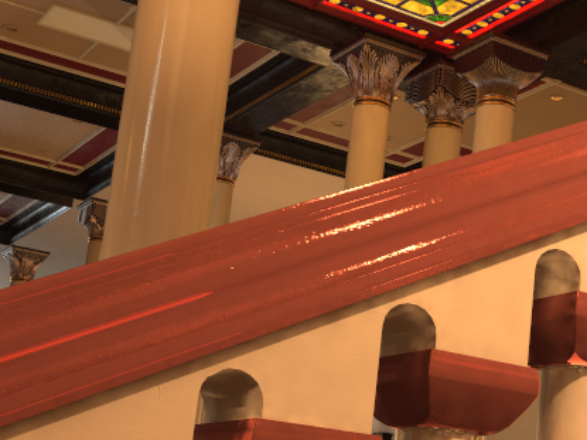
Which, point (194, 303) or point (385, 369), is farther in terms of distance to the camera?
point (385, 369)

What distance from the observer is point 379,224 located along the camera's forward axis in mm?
905

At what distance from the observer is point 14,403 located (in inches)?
28.3

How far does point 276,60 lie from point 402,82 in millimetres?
1396

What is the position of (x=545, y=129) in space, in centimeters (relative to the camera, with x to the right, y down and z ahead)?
(289, -103, 1406)

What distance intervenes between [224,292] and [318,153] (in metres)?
14.7

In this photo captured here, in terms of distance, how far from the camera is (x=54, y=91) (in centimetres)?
1406

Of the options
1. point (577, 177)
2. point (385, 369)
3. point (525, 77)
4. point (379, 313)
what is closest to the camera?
point (379, 313)

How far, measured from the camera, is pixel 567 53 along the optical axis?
1124 centimetres

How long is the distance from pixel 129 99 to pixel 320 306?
356 cm

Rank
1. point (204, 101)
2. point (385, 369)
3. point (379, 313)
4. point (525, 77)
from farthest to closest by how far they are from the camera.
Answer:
1. point (525, 77)
2. point (204, 101)
3. point (385, 369)
4. point (379, 313)

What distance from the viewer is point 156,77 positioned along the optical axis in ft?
13.9

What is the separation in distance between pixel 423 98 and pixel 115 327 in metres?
11.3

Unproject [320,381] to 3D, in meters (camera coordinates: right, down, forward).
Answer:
(0.02, 0.11, 0.82)

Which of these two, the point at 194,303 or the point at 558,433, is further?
the point at 558,433

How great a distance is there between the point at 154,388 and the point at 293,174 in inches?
648

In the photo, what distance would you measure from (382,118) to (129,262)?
10727mm

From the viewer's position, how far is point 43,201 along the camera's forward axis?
63.9 ft

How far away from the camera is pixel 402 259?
871 millimetres

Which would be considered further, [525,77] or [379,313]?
[525,77]

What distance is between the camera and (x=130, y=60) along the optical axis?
14.3ft

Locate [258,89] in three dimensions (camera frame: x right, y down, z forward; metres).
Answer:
(-0.37, -1.38, 13.49)

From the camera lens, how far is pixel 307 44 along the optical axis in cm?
1178
